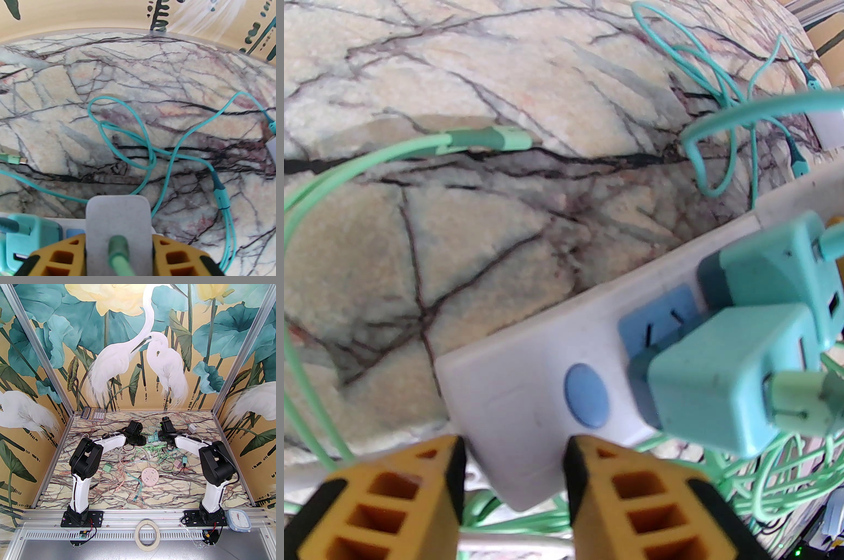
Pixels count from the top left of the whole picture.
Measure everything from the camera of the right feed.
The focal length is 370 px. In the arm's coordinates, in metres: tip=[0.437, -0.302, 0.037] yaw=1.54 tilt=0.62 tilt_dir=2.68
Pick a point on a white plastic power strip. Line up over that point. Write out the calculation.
White plastic power strip: pixel (528, 355)
Going straight down, the gripper lands at: (499, 438)
Gap right in the picture ≈ 0.007 m
Gap up in the picture ≈ 0.023 m
Picture right, in the arm's axes = (cos(yaw), sin(yaw)) = (cos(1.54), sin(1.54)) = (0.031, 1.000)
Picture up, in the arm's axes = (-sin(yaw), cos(yaw)) = (-1.000, 0.031)
Move = gap right × picture right + gap up × picture up = 0.007 × (0.031, 1.000) + 0.023 × (-1.000, 0.031) = (-0.023, 0.008) m
Goal = tip + move = (0.437, -0.302) + (-0.023, 0.008) = (0.414, -0.294) m
Length of the move = √((-0.023)² + 0.008²) = 0.024 m
Lined up to begin with (within 0.02 m)? 0.024 ≥ 0.02, so no
